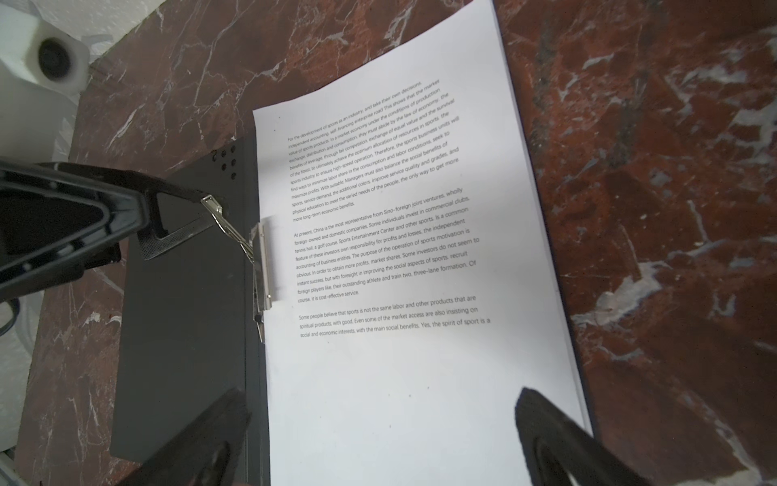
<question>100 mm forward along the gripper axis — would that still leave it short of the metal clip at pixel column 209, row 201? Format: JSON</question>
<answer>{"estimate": true}</answer>
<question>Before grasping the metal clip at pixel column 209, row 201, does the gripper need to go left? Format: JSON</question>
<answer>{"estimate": true}</answer>
